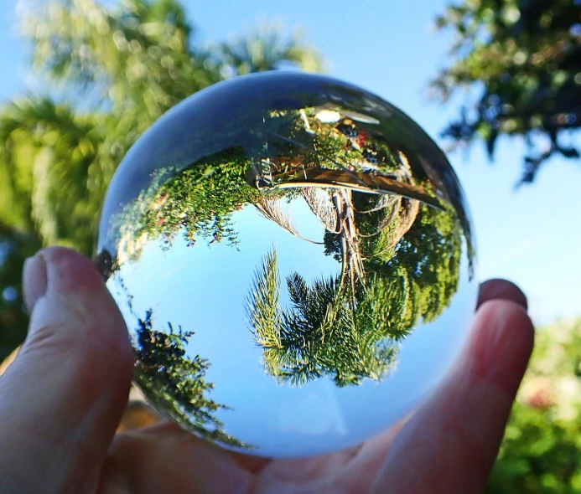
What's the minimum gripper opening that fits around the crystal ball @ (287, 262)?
8.0 centimeters

